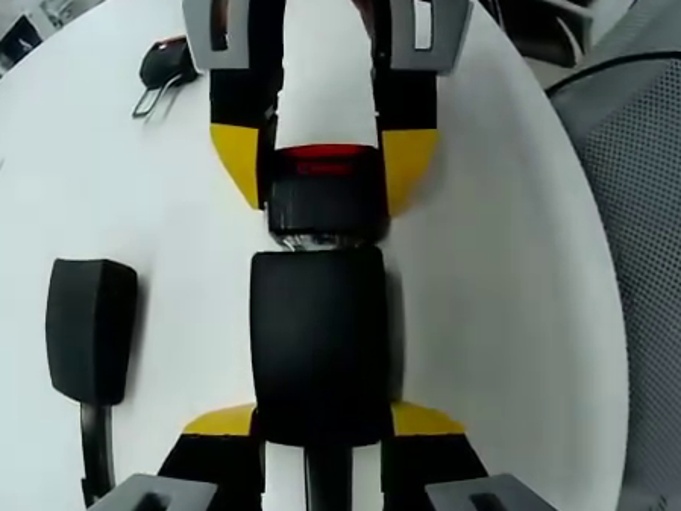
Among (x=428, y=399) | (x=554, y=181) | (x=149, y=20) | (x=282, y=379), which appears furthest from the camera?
(x=149, y=20)

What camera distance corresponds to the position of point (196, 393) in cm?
12.6

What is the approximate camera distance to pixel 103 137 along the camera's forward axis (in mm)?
179

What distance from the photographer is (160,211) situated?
155 mm

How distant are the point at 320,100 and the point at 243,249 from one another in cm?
9.9

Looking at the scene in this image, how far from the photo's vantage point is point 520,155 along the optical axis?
0.16 metres

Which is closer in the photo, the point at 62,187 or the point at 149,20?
the point at 62,187

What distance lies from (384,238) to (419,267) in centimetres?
2.1

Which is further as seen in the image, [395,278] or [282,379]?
[395,278]

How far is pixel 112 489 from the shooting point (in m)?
0.11

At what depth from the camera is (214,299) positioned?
0.457ft

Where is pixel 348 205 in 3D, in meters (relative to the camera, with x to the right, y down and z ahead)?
(0.003, -0.020, 0.131)

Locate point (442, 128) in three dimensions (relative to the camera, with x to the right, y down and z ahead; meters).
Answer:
(0.058, -0.071, 0.165)

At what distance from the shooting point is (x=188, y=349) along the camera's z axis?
5.19 inches

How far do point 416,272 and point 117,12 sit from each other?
503mm

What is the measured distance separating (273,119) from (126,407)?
15.7 cm

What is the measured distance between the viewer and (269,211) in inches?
5.33

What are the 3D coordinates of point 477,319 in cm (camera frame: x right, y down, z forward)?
(6.1, 2.8, 13.2)

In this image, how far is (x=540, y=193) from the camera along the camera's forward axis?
5.93 inches

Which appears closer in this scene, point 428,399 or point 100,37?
point 428,399

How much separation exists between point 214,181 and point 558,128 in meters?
0.22

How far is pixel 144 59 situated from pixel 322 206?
0.20 m

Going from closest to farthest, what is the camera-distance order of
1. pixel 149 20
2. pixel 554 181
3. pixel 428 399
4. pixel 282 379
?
pixel 282 379, pixel 428 399, pixel 554 181, pixel 149 20
